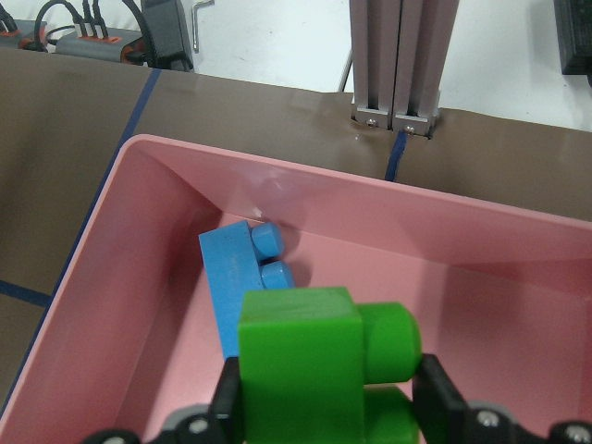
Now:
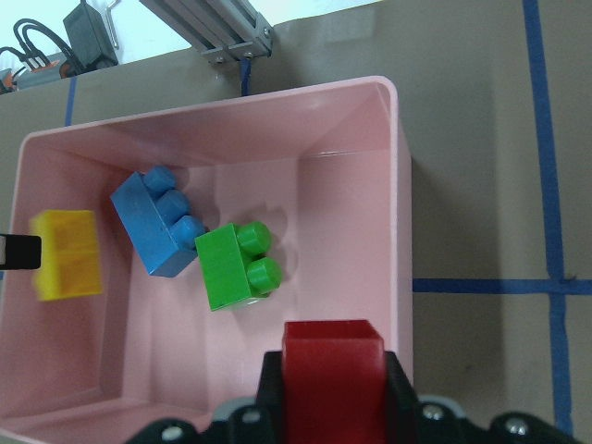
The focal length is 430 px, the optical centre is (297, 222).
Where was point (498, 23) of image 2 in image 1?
out of view
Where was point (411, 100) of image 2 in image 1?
out of view
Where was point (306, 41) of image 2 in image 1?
[476, 138]
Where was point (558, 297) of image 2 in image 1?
out of view
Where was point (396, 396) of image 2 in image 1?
on the gripper
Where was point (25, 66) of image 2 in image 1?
[72, 27]
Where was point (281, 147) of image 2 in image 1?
[448, 252]
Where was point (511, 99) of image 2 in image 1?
out of view
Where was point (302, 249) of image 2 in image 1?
hidden
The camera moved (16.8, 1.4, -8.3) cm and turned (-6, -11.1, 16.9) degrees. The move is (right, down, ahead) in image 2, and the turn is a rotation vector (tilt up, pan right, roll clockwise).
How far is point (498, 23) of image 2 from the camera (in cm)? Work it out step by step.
In image 1: out of view, so can't triangulate
Depth by eye ≈ 32.3 cm
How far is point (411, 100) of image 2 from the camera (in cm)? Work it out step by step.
In image 1: out of view, so can't triangulate
Depth by eye ≈ 34.2 cm
